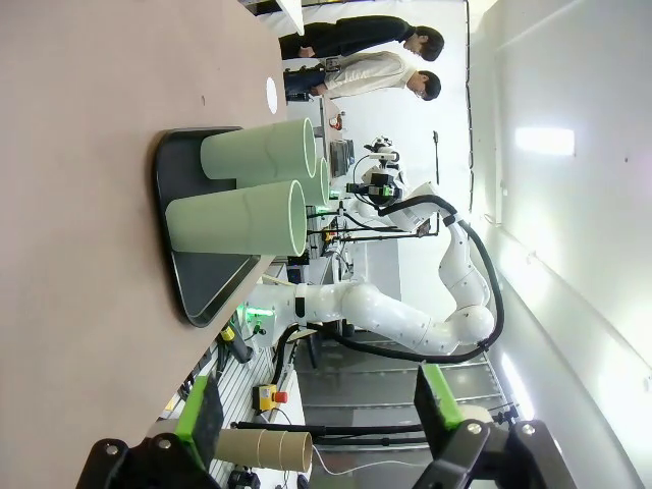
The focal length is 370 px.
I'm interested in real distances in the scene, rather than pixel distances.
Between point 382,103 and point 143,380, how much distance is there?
11.932 ft

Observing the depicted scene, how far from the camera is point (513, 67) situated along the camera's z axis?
3.019 metres

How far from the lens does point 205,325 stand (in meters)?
0.473

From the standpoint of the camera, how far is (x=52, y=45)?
0.696 ft

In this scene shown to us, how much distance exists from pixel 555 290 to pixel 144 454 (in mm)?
3326

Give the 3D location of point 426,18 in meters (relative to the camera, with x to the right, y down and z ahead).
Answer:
(1.004, -2.277, 3.051)

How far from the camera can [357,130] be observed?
3.638 metres

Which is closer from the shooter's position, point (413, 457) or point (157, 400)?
point (157, 400)

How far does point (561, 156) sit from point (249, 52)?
2739 millimetres

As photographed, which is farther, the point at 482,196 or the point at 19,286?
the point at 482,196

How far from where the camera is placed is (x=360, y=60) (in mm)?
2355

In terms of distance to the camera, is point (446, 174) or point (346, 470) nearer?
point (346, 470)

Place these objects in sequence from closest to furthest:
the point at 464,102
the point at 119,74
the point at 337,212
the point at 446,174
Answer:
the point at 119,74, the point at 337,212, the point at 464,102, the point at 446,174

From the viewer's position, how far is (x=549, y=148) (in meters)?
2.644

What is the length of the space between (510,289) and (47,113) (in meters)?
4.191

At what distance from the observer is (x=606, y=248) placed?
1.990 m

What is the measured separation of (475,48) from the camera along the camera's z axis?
338.1cm

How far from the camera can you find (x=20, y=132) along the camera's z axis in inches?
7.76

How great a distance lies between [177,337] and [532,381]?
144.71 inches

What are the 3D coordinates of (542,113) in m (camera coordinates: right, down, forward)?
(1.905, -1.187, 2.680)

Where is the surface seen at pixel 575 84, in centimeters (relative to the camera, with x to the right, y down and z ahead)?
(186.5, -123.1, 209.7)

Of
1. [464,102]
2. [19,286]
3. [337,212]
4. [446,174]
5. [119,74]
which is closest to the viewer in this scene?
[19,286]

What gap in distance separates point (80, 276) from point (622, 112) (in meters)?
2.621
